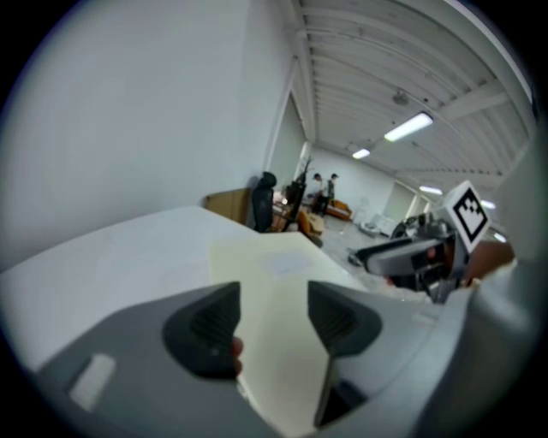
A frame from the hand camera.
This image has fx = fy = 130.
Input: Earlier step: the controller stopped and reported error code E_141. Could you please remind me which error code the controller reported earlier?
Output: The controller reported error code E_141.
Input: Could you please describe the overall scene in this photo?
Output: This is a wide-angle view of an indoor space with white walls, a ribbed white ceiling and bright strip lights. Pale flat surfaces lie in front of the dark gripper fingers, and a white block with a black-and-white square marker is on the right. Farther back there are a dark chair and a couple of people.
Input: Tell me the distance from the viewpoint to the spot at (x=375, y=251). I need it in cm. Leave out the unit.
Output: 18.8
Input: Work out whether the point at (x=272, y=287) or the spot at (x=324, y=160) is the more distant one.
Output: spot at (x=324, y=160)
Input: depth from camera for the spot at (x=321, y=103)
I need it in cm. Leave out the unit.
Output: 203.4
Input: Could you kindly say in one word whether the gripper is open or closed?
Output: Open
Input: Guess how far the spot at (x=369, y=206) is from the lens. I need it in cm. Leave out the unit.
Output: 461.1
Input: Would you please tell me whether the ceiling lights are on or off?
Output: They are on.
